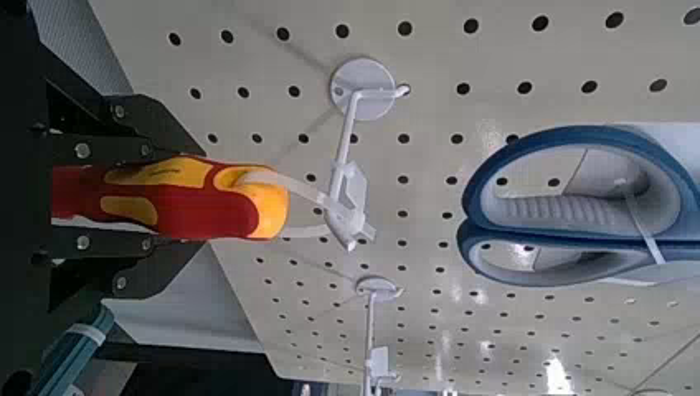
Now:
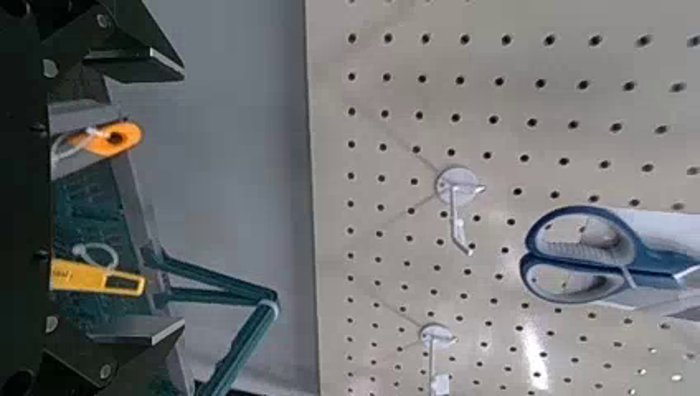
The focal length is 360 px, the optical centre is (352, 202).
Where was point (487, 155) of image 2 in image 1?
[406, 29]
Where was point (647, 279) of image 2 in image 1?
[688, 252]
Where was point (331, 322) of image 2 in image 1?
[246, 285]
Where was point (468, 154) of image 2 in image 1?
[371, 31]
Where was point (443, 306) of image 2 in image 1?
[378, 256]
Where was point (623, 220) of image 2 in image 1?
[662, 147]
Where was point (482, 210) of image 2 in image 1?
[410, 124]
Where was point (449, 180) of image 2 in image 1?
[349, 83]
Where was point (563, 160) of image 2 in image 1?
[537, 24]
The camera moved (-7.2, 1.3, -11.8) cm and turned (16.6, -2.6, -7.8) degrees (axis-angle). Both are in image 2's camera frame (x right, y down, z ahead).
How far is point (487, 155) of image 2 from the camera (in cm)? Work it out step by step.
Same point in image 1: (406, 29)
Lens distortion: small
With the camera's turn undone = (406, 29) rotated by (-16.6, 2.6, 7.8) degrees = (432, 152)
Disparity in x = 432 - 487 = -55 px
Pixels from centre = 432 - 352 = 80 px
Depth = (focal length · move right - pixels from centre · move ahead) / disparity = (360 · (-7.2) - 80 · (-11.8)) / (-55) = (-2592 - (-944)) / (-55) = -1648 / (-55) = 30.0 cm
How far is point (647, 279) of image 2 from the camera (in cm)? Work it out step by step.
Same point in image 1: (688, 252)
Lens distortion: small
With the camera's turn undone = (688, 252) rotated by (-16.6, 2.6, 7.8) degrees = (742, 428)
Disparity in y = 428 - 279 = 149 px
Pixels from centre = 428 - 202 = 226 px
Depth = (focal length · move down - pixels from centre · move ahead) / disparity = (360 · 1.3 - 226 · (-11.8)) / 149 = (468 - (-2666.8)) / 149 = 3134.8 / 149 = 21.0 cm
